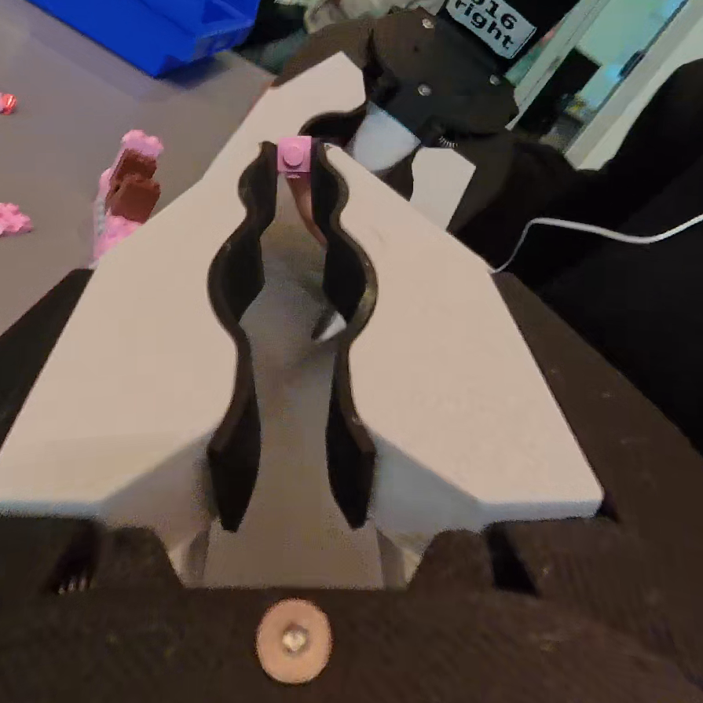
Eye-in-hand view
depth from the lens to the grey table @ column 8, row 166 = 284 millimeters.
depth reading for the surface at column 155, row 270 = 92 millimeters.
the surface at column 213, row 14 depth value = 603 millimeters.
